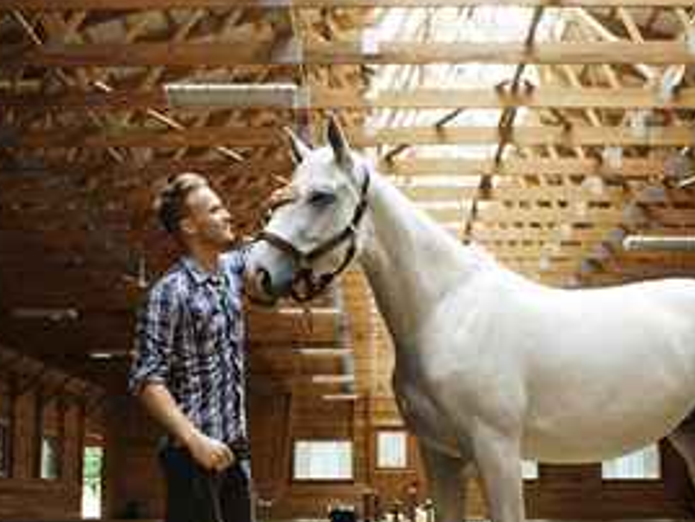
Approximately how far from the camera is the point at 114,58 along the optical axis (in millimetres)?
8398

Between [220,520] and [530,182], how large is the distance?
47.6 feet

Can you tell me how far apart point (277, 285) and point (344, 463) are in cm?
2831

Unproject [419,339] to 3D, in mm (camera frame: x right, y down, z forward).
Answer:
(288, 315, 3612)

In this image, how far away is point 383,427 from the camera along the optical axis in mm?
30913

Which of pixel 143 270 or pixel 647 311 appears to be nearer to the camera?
pixel 647 311

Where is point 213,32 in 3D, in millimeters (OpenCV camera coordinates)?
(-1874, -3187, 12913)

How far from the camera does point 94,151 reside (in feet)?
39.0

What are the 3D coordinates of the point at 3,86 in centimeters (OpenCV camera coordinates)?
(-433, -219, 1167)

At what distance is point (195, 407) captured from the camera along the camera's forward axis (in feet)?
9.92

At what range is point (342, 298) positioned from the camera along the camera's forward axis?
765 inches

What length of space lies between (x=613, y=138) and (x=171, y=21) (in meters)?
6.18

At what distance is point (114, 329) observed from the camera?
2197cm

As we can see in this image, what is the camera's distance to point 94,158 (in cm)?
1211

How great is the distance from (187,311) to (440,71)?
503 inches

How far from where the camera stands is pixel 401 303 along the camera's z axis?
3661 mm

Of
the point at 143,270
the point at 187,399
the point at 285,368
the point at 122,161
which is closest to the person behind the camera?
the point at 187,399

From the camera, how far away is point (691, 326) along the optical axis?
3965mm

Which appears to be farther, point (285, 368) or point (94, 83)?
point (285, 368)

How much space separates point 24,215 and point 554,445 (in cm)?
1146

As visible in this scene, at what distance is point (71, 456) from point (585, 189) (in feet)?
67.3

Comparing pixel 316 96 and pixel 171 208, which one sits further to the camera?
pixel 316 96

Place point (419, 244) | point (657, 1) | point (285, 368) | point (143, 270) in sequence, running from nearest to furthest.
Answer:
1. point (419, 244)
2. point (657, 1)
3. point (143, 270)
4. point (285, 368)
